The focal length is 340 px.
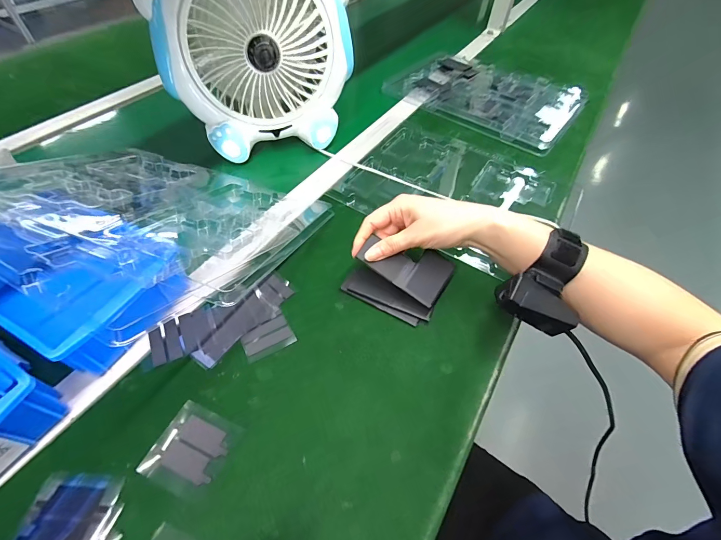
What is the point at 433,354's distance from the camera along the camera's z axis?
341 millimetres

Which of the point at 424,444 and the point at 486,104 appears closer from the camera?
the point at 424,444

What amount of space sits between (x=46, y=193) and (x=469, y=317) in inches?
18.73

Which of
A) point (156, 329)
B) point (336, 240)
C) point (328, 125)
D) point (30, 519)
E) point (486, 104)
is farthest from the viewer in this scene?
point (486, 104)

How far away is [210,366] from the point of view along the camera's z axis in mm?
329

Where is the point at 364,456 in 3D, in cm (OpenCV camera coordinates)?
(0.4, 15.7, 28.3)

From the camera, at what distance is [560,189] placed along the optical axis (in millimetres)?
522

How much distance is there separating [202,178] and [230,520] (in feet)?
1.323

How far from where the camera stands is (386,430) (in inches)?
11.60

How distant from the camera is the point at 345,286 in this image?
1.275 feet

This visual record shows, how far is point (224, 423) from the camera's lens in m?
0.296

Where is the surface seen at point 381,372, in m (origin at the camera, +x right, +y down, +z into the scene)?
(0.020, 0.099, 0.328)

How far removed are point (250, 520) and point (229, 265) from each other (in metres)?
0.248

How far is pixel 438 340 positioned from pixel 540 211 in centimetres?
27.9

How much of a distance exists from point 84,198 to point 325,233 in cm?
26.8

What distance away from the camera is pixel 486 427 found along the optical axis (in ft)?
2.079

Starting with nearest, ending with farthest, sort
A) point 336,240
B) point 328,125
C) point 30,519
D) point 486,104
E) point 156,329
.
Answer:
point 30,519
point 156,329
point 336,240
point 328,125
point 486,104

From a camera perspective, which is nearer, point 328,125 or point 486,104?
point 328,125

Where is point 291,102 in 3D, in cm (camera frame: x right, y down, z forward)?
(-10.3, -24.9, 50.1)

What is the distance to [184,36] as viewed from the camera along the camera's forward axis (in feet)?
1.338

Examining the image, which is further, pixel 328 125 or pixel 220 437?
pixel 328 125

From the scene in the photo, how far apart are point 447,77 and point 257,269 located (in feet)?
2.047

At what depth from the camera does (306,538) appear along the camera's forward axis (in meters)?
0.250
